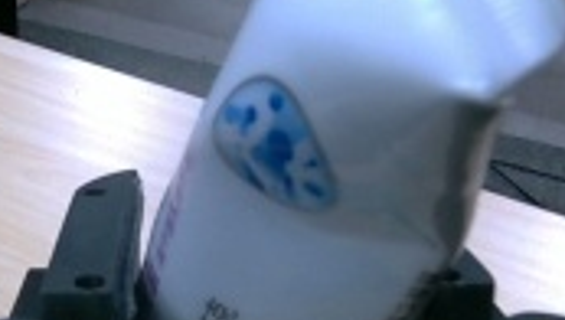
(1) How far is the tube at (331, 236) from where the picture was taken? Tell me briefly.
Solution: 6.9 cm, roughly.
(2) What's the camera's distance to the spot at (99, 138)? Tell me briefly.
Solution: It's roughly 41.2 cm from the lens.
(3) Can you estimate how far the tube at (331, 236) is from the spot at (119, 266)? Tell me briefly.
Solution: Roughly 2.7 cm in a straight line.
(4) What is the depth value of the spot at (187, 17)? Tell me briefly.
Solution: Estimated at 189.1 cm.
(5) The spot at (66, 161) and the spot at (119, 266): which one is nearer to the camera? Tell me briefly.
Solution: Looks like the spot at (119, 266).
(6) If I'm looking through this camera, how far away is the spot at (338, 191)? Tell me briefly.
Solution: Roughly 6.6 cm from the viewpoint.
